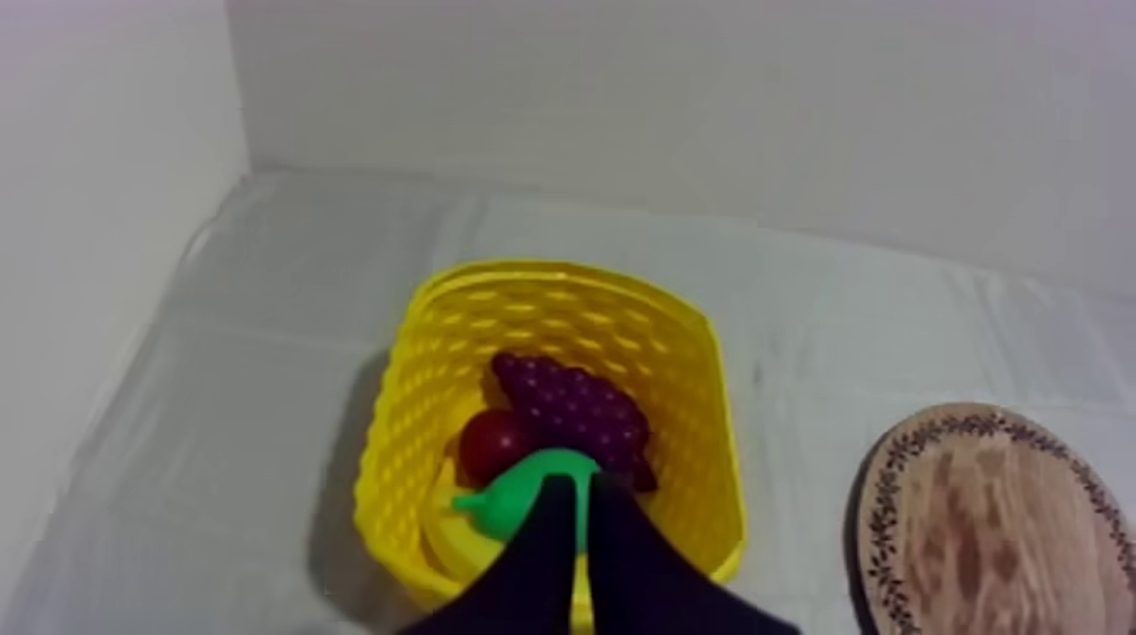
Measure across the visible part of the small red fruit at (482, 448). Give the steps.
Real size ≈ 4.7 cm
Endpoints: (460, 465), (521, 421)
Apparent size = √((521 − 460)² + (465 − 421)²) = 75 px
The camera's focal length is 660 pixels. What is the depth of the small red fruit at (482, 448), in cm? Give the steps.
Distance from the camera = focal length × real size ÷ apparent size = 660 × 4.7 ÷ 75 = 41.4 cm
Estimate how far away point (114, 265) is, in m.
0.411
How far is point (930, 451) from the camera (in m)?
0.454
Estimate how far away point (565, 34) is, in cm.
52.7
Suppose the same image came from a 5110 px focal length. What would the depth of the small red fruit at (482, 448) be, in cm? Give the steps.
Distance from the camera = focal length × real size ÷ apparent size = 5110 × 4.7 ÷ 75 = 320.2 cm
